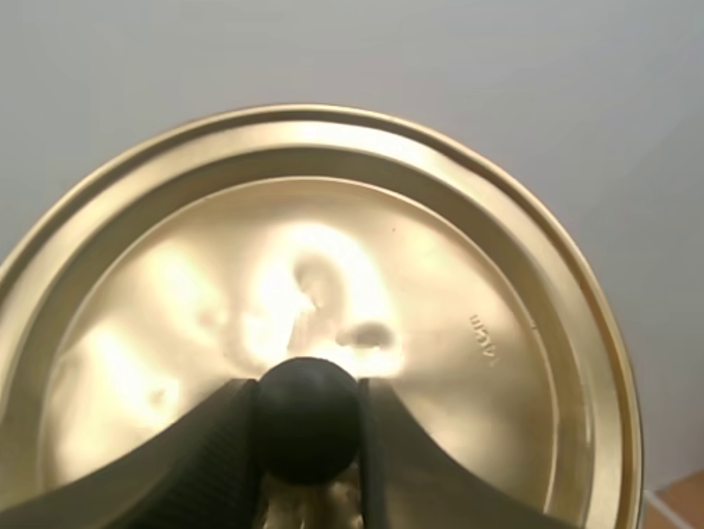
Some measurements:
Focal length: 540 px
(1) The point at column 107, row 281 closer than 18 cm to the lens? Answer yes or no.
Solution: yes
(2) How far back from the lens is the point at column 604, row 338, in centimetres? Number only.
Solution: 13.8
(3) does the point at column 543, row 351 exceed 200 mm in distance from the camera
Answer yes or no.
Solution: no
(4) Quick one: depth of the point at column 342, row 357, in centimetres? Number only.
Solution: 13.7
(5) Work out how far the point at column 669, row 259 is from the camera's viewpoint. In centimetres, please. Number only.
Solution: 50.1
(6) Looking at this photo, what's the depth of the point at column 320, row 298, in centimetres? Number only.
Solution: 14.1
